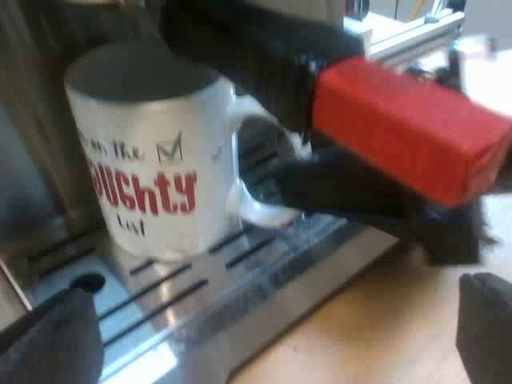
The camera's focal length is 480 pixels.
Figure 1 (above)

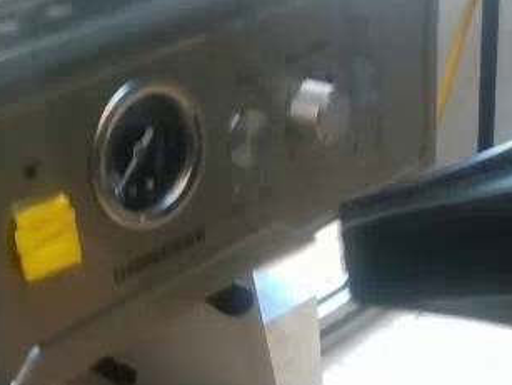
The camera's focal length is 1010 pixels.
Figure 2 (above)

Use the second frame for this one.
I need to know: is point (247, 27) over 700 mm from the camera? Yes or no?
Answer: No.
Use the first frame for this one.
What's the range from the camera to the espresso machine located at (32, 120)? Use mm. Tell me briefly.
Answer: Depth: 255 mm.
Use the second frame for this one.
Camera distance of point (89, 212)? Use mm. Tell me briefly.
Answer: About 290 mm.
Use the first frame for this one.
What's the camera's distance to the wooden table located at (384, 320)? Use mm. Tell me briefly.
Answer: Looks like 303 mm.
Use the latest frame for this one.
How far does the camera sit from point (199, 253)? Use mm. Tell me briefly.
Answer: Roughly 331 mm from the viewpoint.
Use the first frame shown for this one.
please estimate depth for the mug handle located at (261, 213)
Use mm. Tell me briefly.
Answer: It's roughly 270 mm from the lens.
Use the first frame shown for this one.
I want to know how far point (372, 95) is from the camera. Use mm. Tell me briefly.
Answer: Around 117 mm.
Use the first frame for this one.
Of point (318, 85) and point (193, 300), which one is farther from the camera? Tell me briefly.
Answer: My answer is point (193, 300).
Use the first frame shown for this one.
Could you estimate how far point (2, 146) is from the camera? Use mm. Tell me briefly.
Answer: I'd estimate 251 mm.
